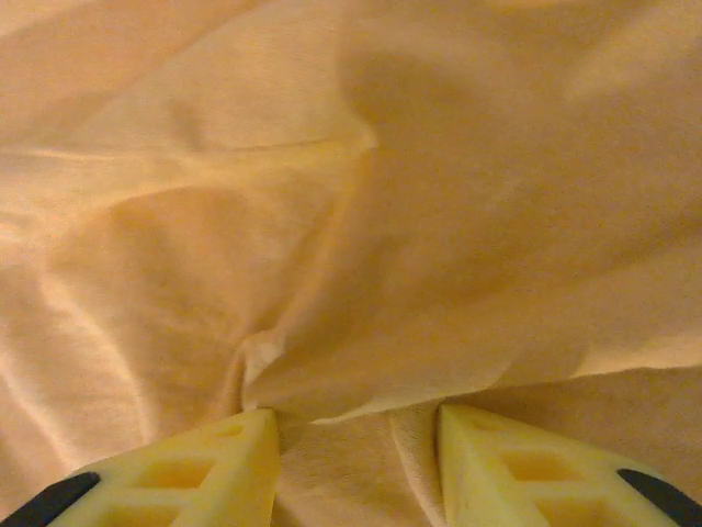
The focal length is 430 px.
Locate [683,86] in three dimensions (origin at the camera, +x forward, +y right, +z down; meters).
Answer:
(0.077, 0.060, -0.032)

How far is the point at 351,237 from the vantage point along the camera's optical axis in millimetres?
93

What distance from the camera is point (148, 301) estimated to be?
106 mm

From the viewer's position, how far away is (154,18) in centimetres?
9.8

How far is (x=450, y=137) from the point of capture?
0.288 feet

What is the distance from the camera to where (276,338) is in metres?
0.094

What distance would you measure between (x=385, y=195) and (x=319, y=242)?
0.018 m

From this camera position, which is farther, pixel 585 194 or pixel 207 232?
pixel 207 232

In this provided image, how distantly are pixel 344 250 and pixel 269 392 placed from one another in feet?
0.116

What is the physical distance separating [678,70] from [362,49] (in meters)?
0.059

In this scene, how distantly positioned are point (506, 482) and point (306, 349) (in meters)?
0.047

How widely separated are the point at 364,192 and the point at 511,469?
0.059 metres

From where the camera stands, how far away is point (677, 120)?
0.257 ft

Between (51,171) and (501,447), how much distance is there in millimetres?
119

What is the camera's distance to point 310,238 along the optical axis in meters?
0.098

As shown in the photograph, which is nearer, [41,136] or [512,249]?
[512,249]

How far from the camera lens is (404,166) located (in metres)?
0.091

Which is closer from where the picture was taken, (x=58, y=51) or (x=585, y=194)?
(x=585, y=194)

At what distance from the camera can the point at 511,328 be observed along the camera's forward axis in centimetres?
8.6

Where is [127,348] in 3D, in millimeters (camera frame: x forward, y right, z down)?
(105, -56, 21)

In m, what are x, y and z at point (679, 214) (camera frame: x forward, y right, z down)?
(0.081, 0.062, -0.009)
